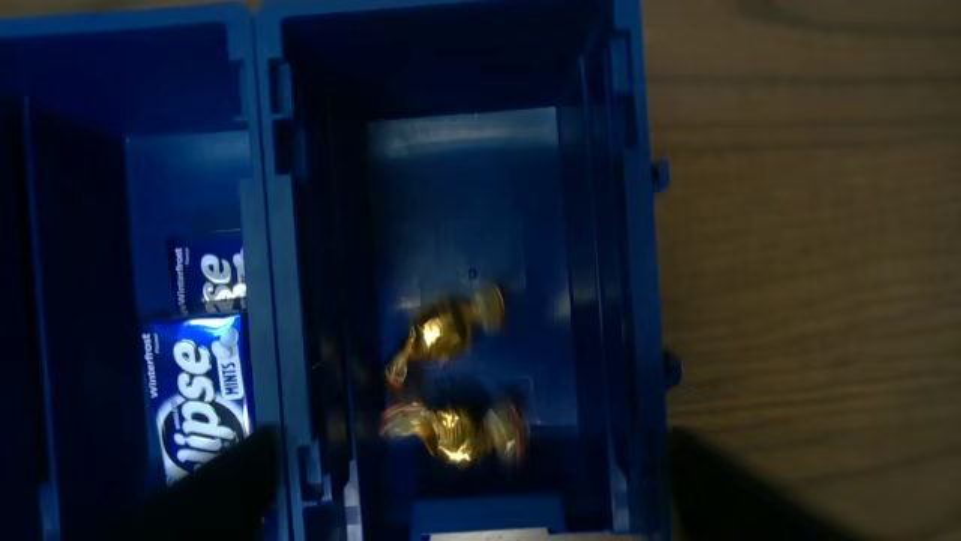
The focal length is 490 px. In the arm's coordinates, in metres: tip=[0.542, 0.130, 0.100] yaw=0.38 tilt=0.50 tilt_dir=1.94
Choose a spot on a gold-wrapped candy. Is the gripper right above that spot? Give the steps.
Gold-wrapped candy: pixel (445, 322)
Where the gripper would land: (478, 349)
Error right in the image ~ -0.014 m
Error up in the image ~ 0.012 m
Image right, in the arm's axes = (cos(yaw), sin(yaw)) = (cos(0.38), sin(0.38)) = (0.929, 0.371)
Image up, in the arm's axes = (-sin(yaw), cos(yaw)) = (-0.371, 0.929)
Move = error right * image right + error up * image up = -0.014 * (0.929, 0.371) + 0.012 * (-0.371, 0.929) = (-0.017, 0.006) m
Goal = tip + move = (0.542, 0.130) + (-0.017, 0.006) = (0.525, 0.136) m
Distance to move = sqrt((-0.017)**2 + 0.006**2) = 0.018 m
Lined up (within 0.02 m)? 0.018 < 0.02, so yes
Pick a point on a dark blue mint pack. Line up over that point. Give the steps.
Dark blue mint pack: pixel (195, 346)
Where the gripper would land: (478, 349)
Error right in the image ~ -0.090 m
Error up in the image ~ 0.006 m
Image right, in the arm's axes = (cos(yaw), sin(yaw)) = (cos(0.38), sin(0.38)) = (0.929, 0.371)
Image up, in the arm's axes = (-sin(yaw), cos(yaw)) = (-0.371, 0.929)
Move = error right * image right + error up * image up = -0.090 * (0.929, 0.371) + 0.006 * (-0.371, 0.929) = (-0.086, -0.028) m
Goal = tip + move = (0.542, 0.130) + (-0.086, -0.028) = (0.456, 0.102) m
Distance to move = sqrt((-0.086)**2 + (-0.028)**2) = 0.090 m
Already lined up (within 0.02 m)? 0.090 >= 0.02, so no
